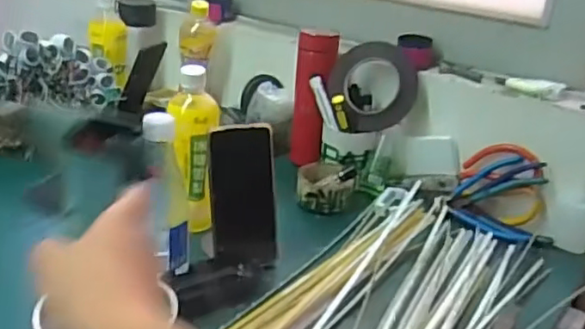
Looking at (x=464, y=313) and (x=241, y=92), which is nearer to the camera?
(x=464, y=313)

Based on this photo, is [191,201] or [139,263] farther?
[191,201]

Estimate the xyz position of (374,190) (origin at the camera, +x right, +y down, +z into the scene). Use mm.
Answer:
(118, 38, 890)

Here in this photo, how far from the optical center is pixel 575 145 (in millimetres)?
767

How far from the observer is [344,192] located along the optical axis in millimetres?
839

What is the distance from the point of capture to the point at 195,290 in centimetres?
66.0

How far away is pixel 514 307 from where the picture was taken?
2.126 feet

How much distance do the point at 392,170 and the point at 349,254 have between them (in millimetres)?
231

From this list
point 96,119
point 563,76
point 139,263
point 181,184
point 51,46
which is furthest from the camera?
point 51,46

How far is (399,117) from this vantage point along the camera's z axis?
2.881 feet

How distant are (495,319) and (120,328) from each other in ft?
1.462

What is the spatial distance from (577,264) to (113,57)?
0.772 metres

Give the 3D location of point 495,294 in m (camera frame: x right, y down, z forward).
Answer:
(0.222, 0.142, 0.676)

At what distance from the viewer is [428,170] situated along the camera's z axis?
34.86 inches

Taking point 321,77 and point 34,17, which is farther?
point 34,17

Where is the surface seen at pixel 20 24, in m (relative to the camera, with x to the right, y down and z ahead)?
(-0.586, -0.301, 1.329)

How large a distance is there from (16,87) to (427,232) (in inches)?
25.46

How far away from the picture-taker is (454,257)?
73.9 centimetres

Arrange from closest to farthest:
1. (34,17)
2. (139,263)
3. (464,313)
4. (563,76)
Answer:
1. (139,263)
2. (464,313)
3. (563,76)
4. (34,17)

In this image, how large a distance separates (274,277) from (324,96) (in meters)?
0.284

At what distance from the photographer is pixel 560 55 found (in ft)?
2.705

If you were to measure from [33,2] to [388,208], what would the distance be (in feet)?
3.092

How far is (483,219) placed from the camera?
2.718 ft
